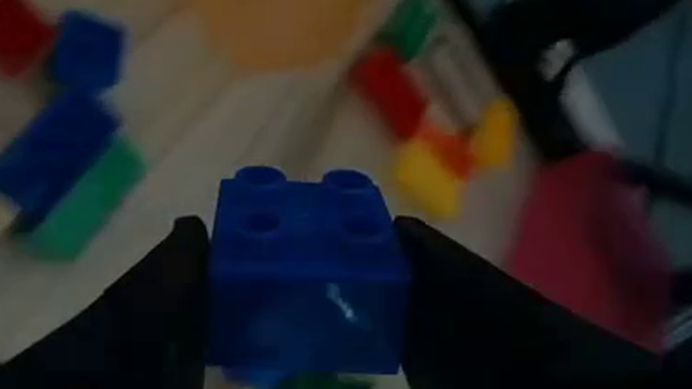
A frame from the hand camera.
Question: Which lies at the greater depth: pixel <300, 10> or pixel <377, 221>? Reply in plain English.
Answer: Between pixel <300, 10> and pixel <377, 221>, the greater distance from the camera belongs to pixel <300, 10>.

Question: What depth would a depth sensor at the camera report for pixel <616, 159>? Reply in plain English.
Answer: The distance between the lens and pixel <616, 159> is 653 mm.

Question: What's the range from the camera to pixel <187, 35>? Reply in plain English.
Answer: Pixel <187, 35> appears at a camera distance of 352 mm.

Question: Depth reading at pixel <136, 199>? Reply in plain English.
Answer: From where the picture was taken, pixel <136, 199> is about 312 mm away.

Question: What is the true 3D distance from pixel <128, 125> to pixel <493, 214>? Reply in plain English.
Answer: Measured point to point, pixel <128, 125> and pixel <493, 214> are 377 mm apart.

